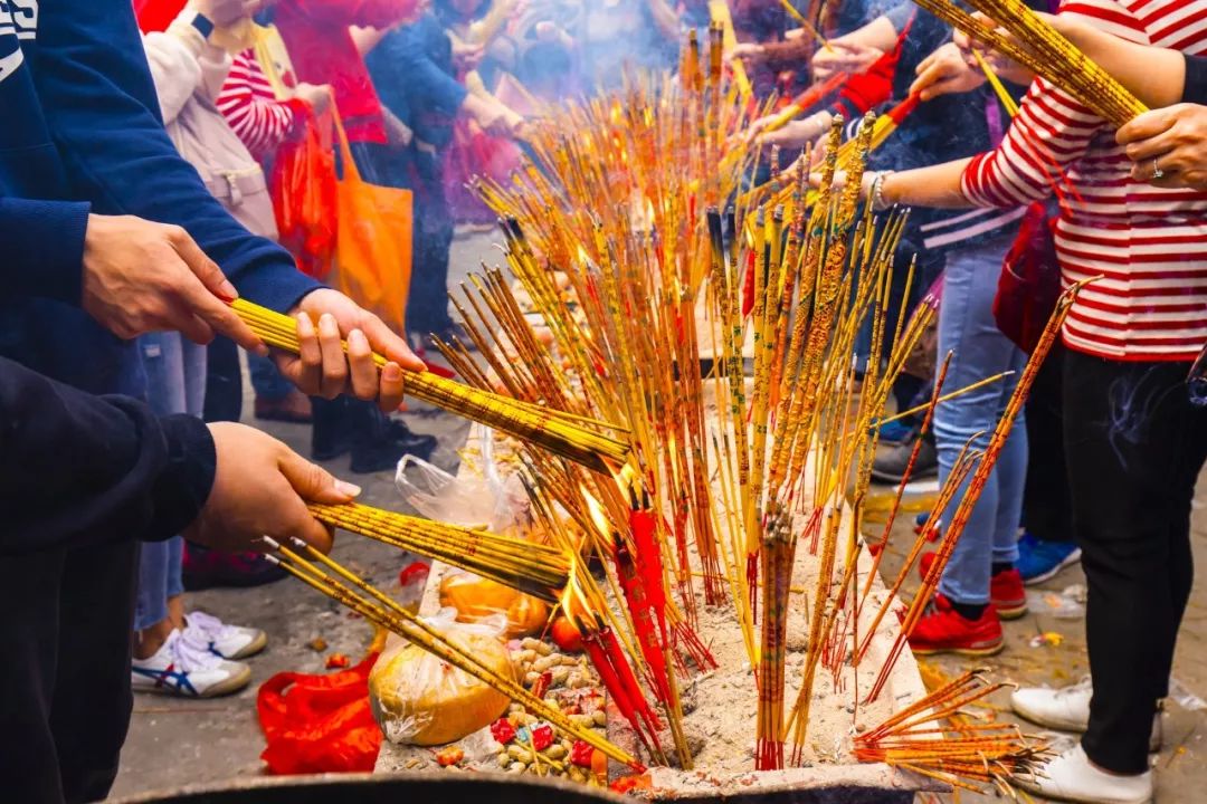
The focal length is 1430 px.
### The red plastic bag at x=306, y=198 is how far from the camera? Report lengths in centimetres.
about 273 centimeters

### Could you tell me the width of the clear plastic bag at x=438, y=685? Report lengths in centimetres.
about 18 centimeters

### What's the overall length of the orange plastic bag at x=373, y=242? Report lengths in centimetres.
about 44 centimeters

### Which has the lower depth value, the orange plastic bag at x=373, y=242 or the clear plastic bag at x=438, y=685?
the clear plastic bag

